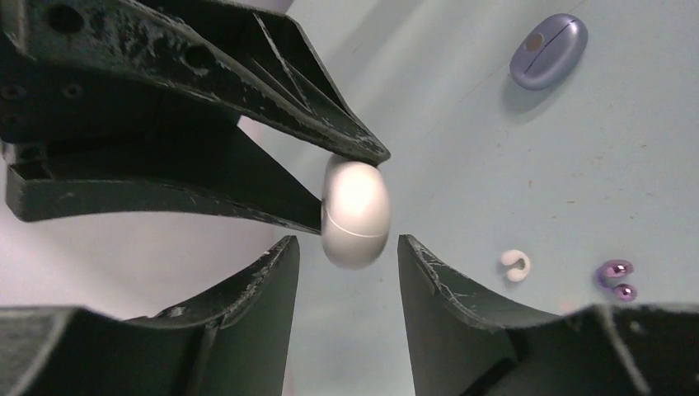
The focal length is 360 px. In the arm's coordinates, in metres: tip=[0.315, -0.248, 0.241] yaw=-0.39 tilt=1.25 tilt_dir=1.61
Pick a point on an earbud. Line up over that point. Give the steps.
Earbud: pixel (355, 212)
Spot straight below the gripper: (566, 250)
Gap right in the picture ≈ 0.023 m (as if seen from straight overhead; perspective puts the point's pixel left of the landing spot)
Gap up in the picture ≈ 0.010 m
Picture right, in the arm's axes = (cos(yaw), sin(yaw)) = (cos(-0.39), sin(-0.39)) = (0.925, -0.380)
Picture up, in the arm's axes = (-sin(yaw), cos(yaw)) = (0.380, 0.925)
Move = gap right × picture right + gap up × picture up = 0.023 × (0.925, -0.380) + 0.010 × (0.380, 0.925) = (0.025, 0.001) m
Target = tip + move = (0.315, -0.248) + (0.025, 0.001) = (0.340, -0.247) m
Distance to move = √(0.025² + 0.001²) = 0.025 m
Lined up before moving (within 0.02 m)? 0.025 ≥ 0.02, so no
